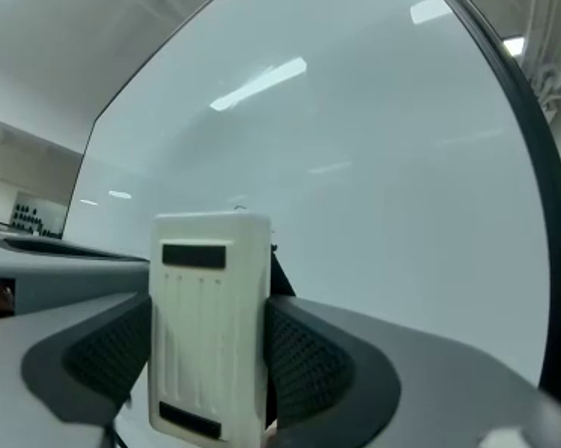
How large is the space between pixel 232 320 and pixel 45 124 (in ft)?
11.45

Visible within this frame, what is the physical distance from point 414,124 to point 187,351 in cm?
19.0

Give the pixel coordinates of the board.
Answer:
[370,164]

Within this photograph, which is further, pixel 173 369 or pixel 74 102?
pixel 74 102

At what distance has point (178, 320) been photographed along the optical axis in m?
0.09

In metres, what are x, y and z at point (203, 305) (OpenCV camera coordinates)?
(-0.028, 0.033, 0.085)

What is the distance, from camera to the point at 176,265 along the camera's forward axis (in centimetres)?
9.0

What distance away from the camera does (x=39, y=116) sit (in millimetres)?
1557

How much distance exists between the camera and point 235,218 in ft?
0.28

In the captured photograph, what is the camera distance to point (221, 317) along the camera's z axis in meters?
0.08

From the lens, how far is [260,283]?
8.7cm

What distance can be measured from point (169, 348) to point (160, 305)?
1.9 cm

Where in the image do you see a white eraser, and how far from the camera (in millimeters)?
[208, 329], 84 millimeters

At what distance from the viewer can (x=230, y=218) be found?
8.7 centimetres

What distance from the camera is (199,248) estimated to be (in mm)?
89

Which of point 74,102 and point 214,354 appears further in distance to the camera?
point 74,102

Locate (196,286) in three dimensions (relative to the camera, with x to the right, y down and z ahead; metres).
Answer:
(-0.032, 0.026, 0.087)
